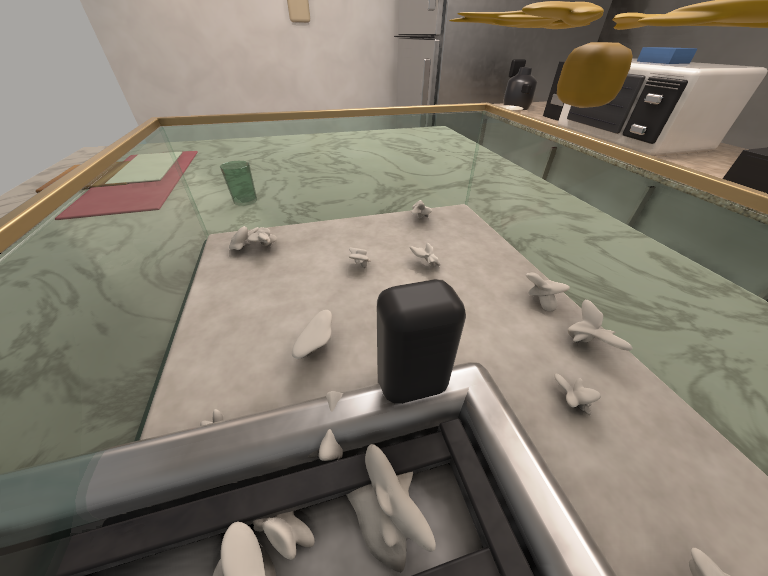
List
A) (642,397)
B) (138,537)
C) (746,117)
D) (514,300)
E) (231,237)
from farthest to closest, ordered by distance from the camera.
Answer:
(746,117)
(231,237)
(514,300)
(642,397)
(138,537)

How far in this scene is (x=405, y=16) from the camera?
2.79 meters

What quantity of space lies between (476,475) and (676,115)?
192.4 centimetres

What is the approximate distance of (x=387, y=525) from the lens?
25.8 cm

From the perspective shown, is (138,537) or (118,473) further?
(118,473)

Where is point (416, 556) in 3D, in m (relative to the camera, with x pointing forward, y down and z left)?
(0.262, 0.234, -0.028)

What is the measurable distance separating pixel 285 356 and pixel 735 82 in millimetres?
2193

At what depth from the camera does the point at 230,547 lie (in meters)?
0.24

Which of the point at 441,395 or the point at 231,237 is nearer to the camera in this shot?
the point at 441,395

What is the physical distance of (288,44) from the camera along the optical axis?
305.9 cm

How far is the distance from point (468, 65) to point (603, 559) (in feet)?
10.05

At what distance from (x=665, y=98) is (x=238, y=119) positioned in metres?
1.84

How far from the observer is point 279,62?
10.264ft

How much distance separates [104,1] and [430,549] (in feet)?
14.07

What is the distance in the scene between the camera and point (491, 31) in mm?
2361

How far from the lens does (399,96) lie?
327.5 centimetres

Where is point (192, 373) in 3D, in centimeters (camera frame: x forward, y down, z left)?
(41.0, 11.6, 26.1)

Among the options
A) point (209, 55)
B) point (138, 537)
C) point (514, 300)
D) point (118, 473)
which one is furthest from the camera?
point (209, 55)

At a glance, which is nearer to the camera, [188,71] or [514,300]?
[514,300]

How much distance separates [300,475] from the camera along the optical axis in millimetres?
283

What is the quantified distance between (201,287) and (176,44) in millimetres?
3641

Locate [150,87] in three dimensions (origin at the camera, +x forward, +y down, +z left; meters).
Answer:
(2.987, -1.990, 2.317)

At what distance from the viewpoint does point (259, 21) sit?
2.90 m
